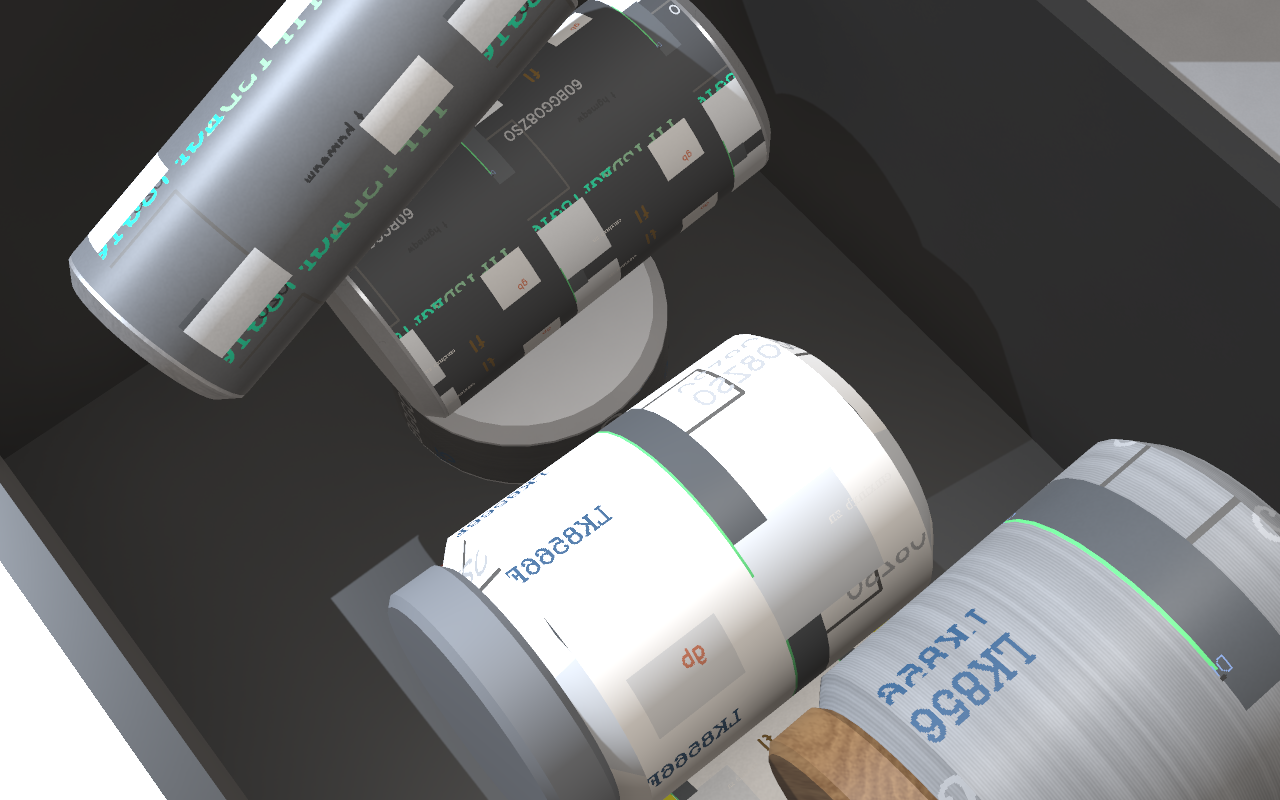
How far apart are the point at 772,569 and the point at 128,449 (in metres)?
0.246

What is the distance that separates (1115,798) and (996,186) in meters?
0.182

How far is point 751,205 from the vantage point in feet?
1.939

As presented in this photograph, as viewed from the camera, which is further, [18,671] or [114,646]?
[18,671]

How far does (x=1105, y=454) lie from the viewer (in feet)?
1.312

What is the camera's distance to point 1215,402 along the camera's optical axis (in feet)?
1.496

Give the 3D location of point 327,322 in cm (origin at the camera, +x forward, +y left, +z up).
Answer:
(57.5, 9.8, 2.4)

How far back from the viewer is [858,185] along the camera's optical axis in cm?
54.5

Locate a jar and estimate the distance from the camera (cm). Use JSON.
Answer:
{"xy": [669, 579], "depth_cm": 38.6}

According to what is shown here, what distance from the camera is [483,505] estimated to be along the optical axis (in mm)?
545

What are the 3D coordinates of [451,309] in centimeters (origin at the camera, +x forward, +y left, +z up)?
(47.0, 4.8, 2.3)

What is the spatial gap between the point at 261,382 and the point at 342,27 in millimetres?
173

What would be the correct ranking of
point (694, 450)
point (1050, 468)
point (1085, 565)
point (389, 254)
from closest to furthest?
point (1085, 565) < point (694, 450) < point (389, 254) < point (1050, 468)

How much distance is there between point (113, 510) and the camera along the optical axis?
0.547m

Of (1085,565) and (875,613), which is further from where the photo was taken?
(875,613)

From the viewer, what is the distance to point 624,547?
15.26 inches

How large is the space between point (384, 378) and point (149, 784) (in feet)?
0.453

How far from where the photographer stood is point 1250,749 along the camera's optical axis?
1.188ft
